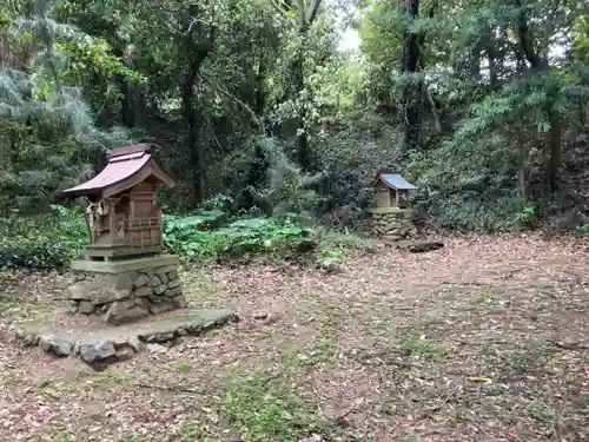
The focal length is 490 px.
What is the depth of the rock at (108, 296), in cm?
567.6
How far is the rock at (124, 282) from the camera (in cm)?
569.5
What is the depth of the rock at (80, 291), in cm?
591.8
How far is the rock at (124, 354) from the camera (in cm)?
487.5
